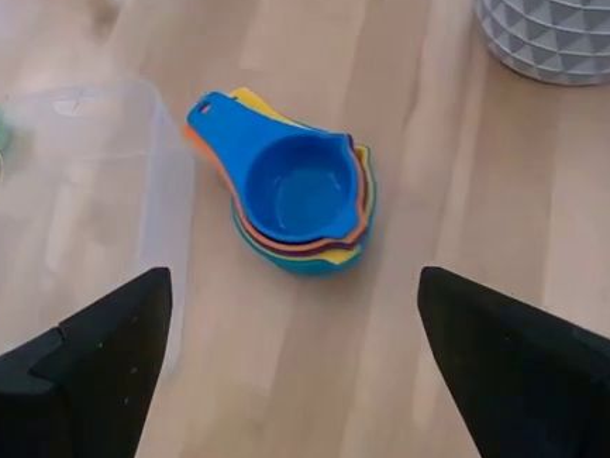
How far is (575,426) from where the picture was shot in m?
0.07

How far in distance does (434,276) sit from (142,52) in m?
0.39

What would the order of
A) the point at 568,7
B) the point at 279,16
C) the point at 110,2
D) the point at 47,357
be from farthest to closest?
the point at 110,2
the point at 279,16
the point at 568,7
the point at 47,357

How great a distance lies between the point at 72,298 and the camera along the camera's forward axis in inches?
12.94

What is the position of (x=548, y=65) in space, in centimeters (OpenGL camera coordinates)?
(15.5, 10.5, -30.8)

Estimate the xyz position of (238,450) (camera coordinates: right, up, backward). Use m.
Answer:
(-0.041, -0.134, -0.275)

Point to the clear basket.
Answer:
(104, 179)

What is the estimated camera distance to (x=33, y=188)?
0.37 meters

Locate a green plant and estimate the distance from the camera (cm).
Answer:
[590, 19], 26.6 cm

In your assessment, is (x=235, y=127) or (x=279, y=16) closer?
(x=235, y=127)

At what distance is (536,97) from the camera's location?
32.5cm

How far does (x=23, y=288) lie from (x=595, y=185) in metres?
0.41

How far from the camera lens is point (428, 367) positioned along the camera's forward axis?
277mm

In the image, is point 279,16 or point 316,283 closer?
point 316,283

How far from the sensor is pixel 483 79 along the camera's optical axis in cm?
33.5

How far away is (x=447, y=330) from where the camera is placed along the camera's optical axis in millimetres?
97

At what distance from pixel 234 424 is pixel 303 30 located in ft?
1.00

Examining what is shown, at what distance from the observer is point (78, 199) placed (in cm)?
35.9

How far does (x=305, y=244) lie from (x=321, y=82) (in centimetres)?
16.3
